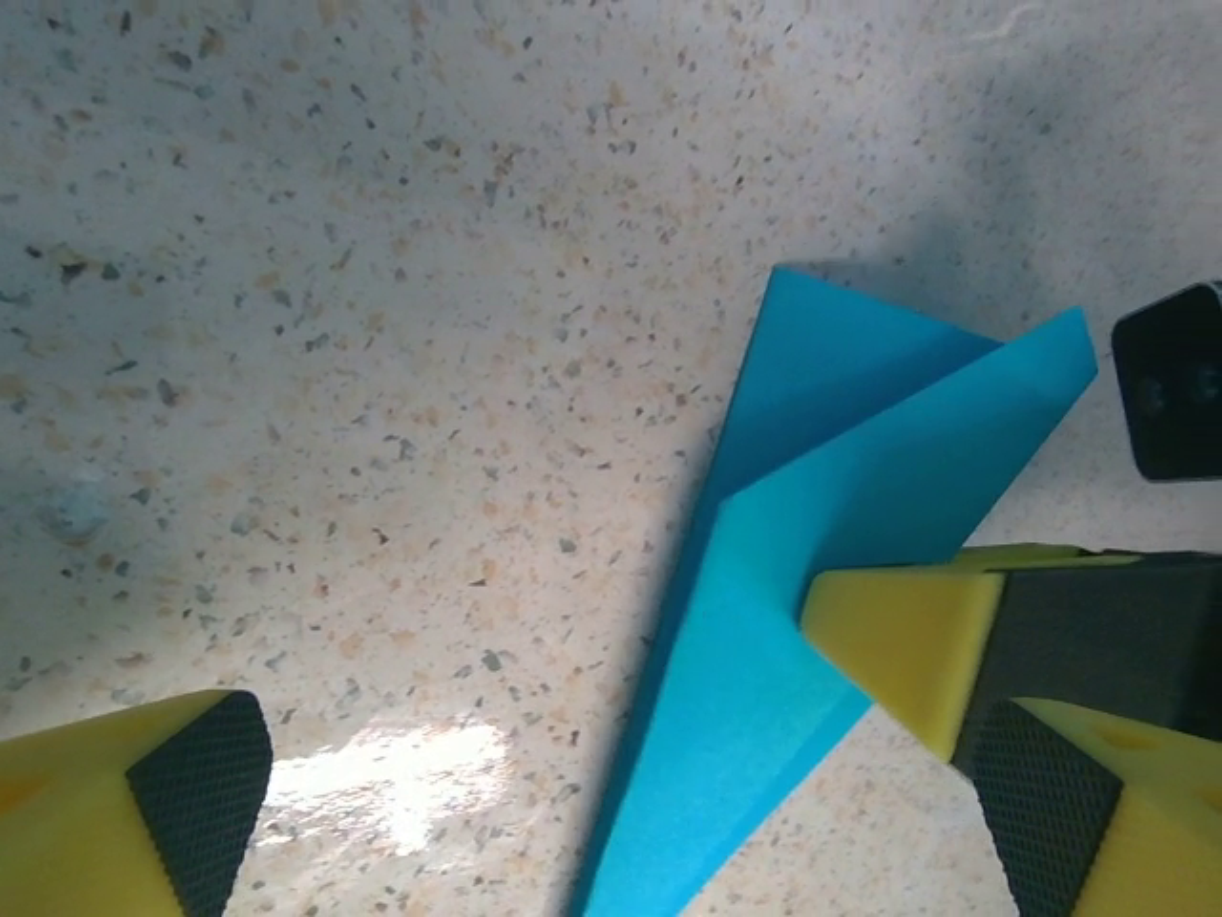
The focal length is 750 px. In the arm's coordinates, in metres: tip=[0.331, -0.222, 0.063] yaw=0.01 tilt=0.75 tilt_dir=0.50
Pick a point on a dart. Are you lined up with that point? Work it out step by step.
Dart: pixel (841, 554)
Going straight down, the gripper lands at: (436, 613)
Gap right in the image ≈ 0.087 m
Gap up in the image ≈ 0.001 m
Image right, in the arm's axes = (cos(yaw), sin(yaw)) = (cos(0.01), sin(0.01)) = (1.000, 0.010)
Image up, in the arm's axes = (-sin(yaw), cos(yaw)) = (-0.010, 1.000)
Move = gap right * image right + gap up * image up = 0.087 * (1.000, 0.010) + 0.001 * (-0.010, 1.000) = (0.087, 0.002) m
Goal = tip + move = (0.331, -0.222) + (0.087, 0.002) = (0.418, -0.220) m
Distance to move = sqrt(0.087^2 + 0.002^2) = 0.087 m
Lined up (within 0.02 m)? 0.087 >= 0.02, so no
